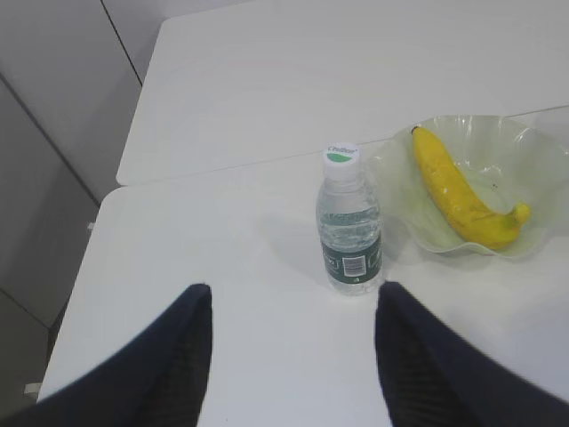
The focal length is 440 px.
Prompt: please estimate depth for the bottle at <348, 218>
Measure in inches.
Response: The bottle at <348, 218> lies at roughly 14.7 inches from the camera.

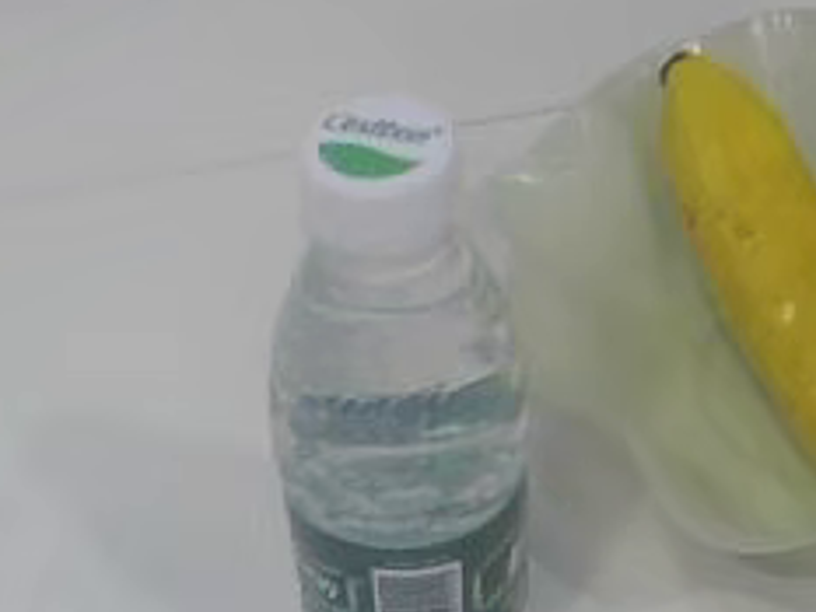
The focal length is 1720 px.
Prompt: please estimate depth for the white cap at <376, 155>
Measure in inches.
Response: The white cap at <376, 155> lies at roughly 12.8 inches from the camera.

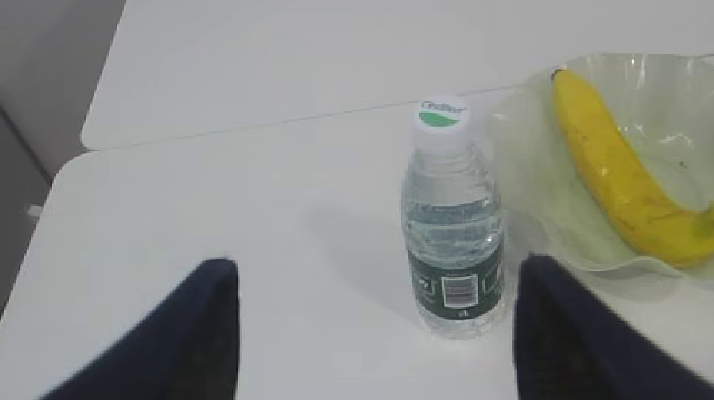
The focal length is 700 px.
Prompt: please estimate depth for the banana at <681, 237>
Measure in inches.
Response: The banana at <681, 237> lies at roughly 16.7 inches from the camera.

